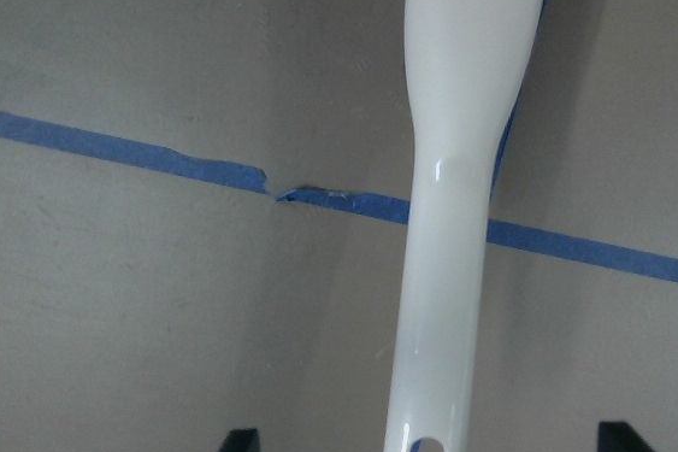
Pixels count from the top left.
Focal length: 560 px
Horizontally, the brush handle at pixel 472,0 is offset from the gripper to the right.
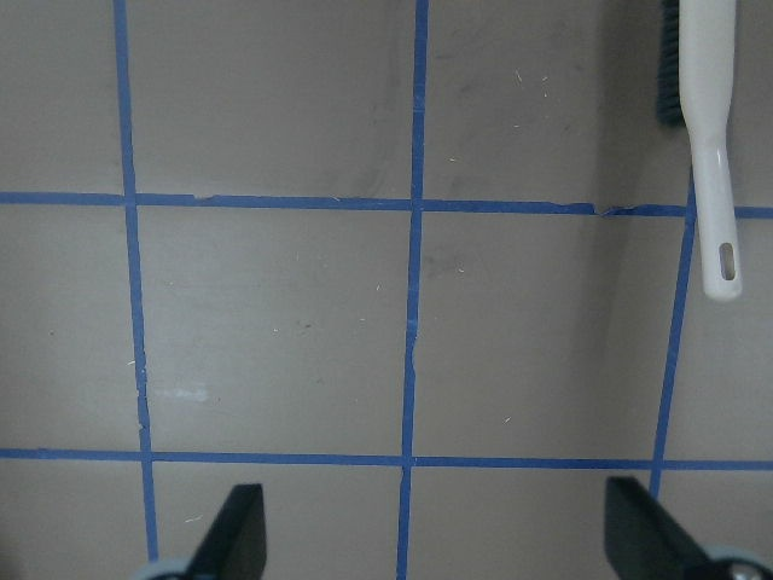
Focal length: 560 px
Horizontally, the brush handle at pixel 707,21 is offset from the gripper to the right.
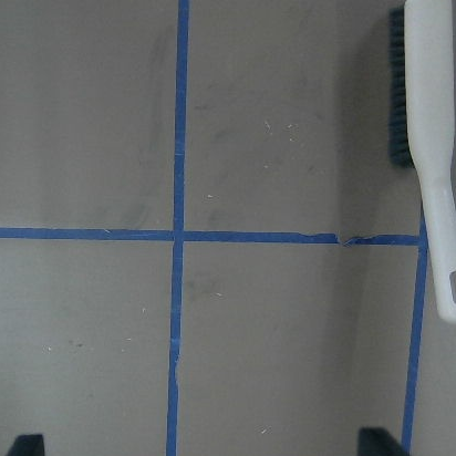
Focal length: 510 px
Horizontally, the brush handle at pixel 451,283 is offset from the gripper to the right.
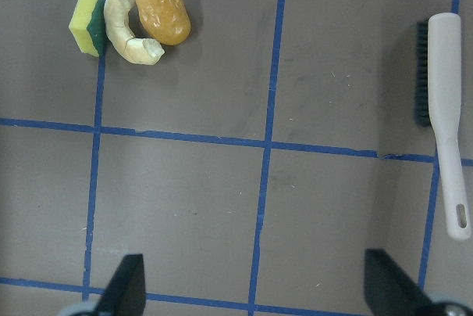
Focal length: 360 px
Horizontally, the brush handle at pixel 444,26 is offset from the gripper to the right.
